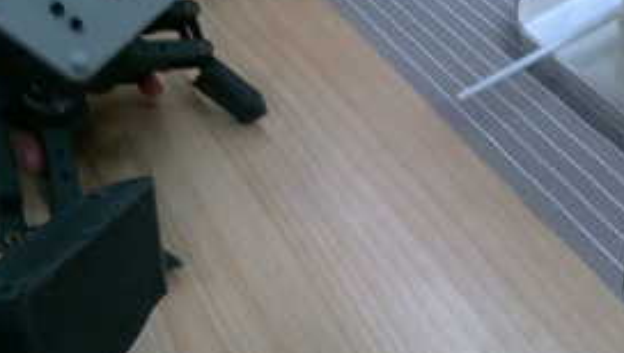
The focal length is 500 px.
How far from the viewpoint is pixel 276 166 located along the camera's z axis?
27.6 cm

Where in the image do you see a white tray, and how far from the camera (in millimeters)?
[572, 30], 304 millimeters

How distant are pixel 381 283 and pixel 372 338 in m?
0.026

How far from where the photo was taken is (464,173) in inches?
10.24

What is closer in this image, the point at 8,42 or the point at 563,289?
the point at 8,42

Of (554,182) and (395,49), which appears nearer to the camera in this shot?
(554,182)

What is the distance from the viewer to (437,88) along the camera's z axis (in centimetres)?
29.3

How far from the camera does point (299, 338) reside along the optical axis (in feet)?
0.734

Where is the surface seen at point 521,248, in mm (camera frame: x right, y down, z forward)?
(101, 35, 234)

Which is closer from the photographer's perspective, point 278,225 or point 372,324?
point 372,324

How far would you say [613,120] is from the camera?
260 millimetres

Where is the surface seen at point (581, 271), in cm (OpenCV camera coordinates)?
(12.6, 4.5, 22.5)

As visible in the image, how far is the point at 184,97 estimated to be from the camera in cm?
31.1

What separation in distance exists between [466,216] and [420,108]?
7.3 centimetres

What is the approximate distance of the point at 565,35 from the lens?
28.1 cm

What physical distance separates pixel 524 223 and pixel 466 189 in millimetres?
33

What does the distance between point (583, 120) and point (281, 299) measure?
193 millimetres

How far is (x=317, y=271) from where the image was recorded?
0.786ft

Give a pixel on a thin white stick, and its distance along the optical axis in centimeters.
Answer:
(519, 65), 26.4 centimeters
